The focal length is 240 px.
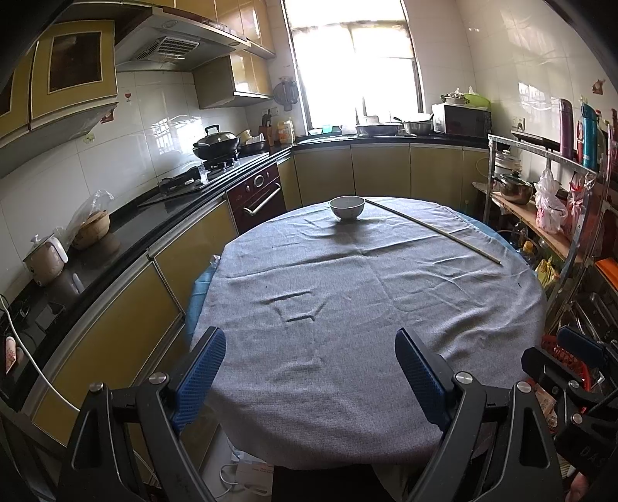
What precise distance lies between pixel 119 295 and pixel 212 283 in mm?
244

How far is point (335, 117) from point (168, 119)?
152.2 cm

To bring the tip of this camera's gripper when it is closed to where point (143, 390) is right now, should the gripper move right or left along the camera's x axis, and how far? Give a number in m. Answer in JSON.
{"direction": "left", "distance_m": 0.060}

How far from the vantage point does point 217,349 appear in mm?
107

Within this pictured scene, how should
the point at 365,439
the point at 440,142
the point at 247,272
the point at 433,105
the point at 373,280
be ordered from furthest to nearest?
the point at 433,105 → the point at 440,142 → the point at 247,272 → the point at 373,280 → the point at 365,439

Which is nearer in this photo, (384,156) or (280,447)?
(280,447)

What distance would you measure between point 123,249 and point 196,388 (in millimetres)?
583

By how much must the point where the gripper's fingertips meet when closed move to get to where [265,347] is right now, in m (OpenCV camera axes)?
(-0.075, 0.107, 0.260)

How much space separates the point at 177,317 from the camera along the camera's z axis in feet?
2.027

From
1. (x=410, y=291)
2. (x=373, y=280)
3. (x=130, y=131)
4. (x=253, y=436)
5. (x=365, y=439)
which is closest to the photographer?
(x=365, y=439)

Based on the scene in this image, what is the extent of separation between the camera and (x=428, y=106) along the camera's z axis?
1.616 m

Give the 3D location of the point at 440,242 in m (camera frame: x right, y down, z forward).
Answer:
(0.355, -0.061, 0.567)

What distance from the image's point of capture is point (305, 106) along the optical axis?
1.915m

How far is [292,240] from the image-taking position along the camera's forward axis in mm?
696

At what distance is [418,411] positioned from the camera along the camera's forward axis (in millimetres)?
249

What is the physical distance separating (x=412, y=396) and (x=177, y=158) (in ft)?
5.260

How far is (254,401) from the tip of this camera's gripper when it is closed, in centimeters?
24.8

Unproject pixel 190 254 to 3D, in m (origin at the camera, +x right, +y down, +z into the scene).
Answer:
(-0.371, -0.034, 0.683)

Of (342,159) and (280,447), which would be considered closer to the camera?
(280,447)

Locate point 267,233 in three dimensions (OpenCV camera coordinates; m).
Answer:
(-0.135, -0.103, 0.764)

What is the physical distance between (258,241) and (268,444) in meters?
0.583

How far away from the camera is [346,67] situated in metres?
1.631

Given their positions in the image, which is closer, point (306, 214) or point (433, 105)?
point (306, 214)

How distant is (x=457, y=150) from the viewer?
1325 millimetres

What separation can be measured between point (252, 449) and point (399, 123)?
2036mm

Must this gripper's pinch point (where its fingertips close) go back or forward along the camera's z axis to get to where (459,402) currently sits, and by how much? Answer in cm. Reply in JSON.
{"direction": "back", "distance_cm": 7.2}

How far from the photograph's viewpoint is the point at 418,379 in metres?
0.084
